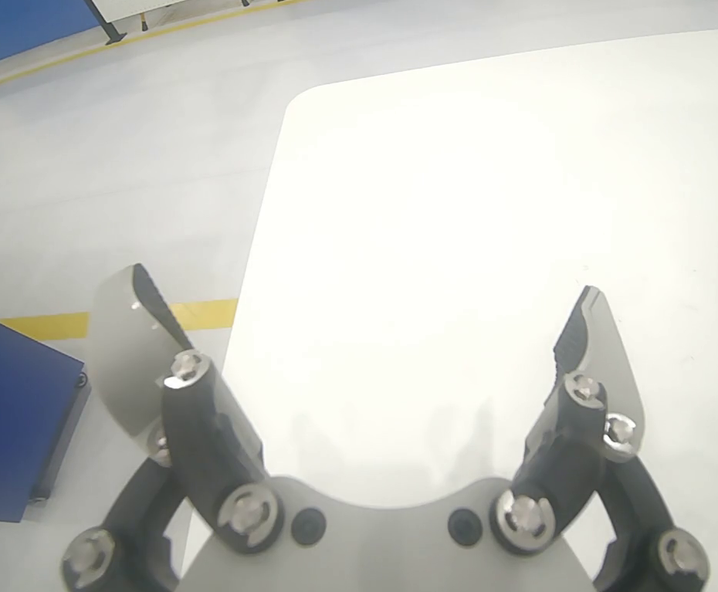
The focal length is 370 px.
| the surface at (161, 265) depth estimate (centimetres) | 143 |
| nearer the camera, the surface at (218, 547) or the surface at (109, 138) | surface at (218, 547) |
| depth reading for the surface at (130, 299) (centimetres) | 9 |
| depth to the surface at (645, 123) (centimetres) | 35 |
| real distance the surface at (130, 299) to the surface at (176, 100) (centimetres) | 251 |
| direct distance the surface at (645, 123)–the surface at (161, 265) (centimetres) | 150 |
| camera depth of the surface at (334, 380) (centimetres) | 29 |
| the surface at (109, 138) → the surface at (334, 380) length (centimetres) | 241 |
